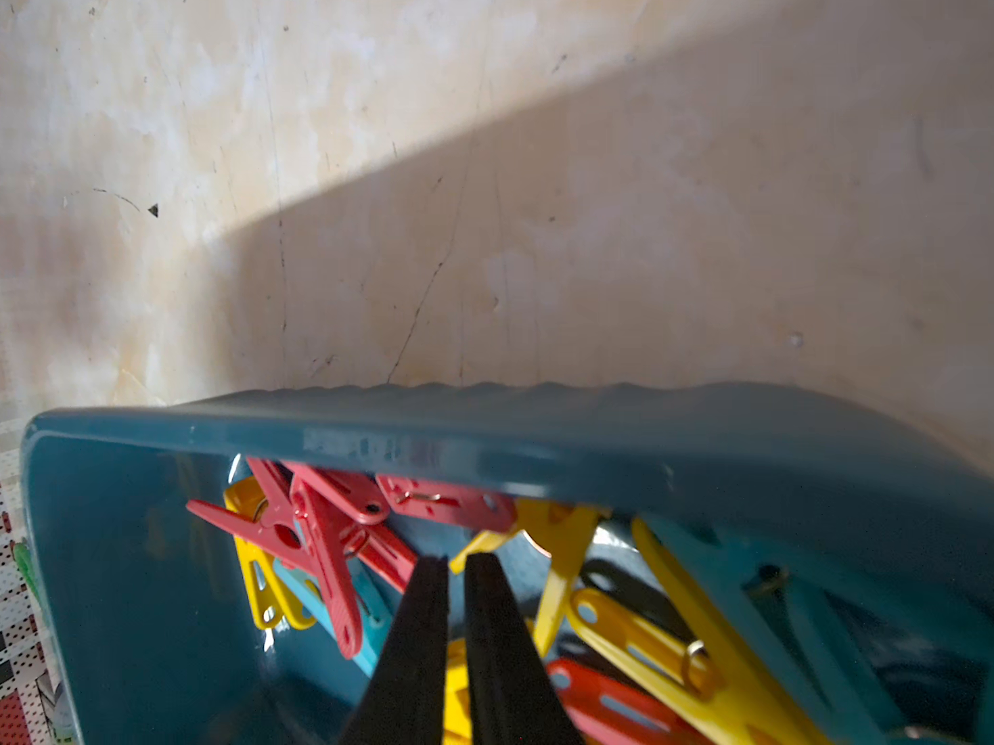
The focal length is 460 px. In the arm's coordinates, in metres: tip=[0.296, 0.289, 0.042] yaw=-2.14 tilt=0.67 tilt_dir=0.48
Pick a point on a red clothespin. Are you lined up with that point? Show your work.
Red clothespin: at (589, 687)
Going straight down, the gripper lands at: (517, 523)
Offset right in the image: about 0.022 m
Offset up in the image: about -0.031 m
Image right, in the arm's axes = (cos(yaw), sin(yaw)) = (cos(-2.14), sin(-2.14)) = (-0.539, -0.842)
Image up, in the arm's axes = (-sin(yaw), cos(yaw)) = (0.842, -0.539)
Move = offset right * image right + offset up * image up = 0.022 * (-0.539, -0.842) + (-0.031) * (0.842, -0.539) = (-0.038, -0.002) m
Target = tip + move = (0.296, 0.289) + (-0.038, -0.002) = (0.258, 0.287) m
Distance to move = sqrt((-0.038)^2 + (-0.002)^2) = 0.038 m
Lined up (within 0.02 m)? 0.038 >= 0.02, so no
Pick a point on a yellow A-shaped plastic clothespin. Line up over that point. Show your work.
Yellow A-shaped plastic clothespin: at (273, 602)
Going straight down, the gripper lands at: (517, 523)
Offset right in the image: about -0.103 m
Offset up in the image: about -0.064 m
Image right, in the arm's axes = (cos(yaw), sin(yaw)) = (cos(-2.14), sin(-2.14)) = (-0.539, -0.842)
Image up, in the arm's axes = (-sin(yaw), cos(yaw)) = (0.842, -0.539)
Move = offset right * image right + offset up * image up = -0.103 * (-0.539, -0.842) + (-0.064) * (0.842, -0.539) = (0.002, 0.121) m
Target = tip + move = (0.296, 0.289) + (0.002, 0.121) = (0.298, 0.410) m
Distance to move = sqrt(0.002^2 + 0.121^2) = 0.121 m
Lined up before moving (within 0.02 m)? 0.121 >= 0.02, so no
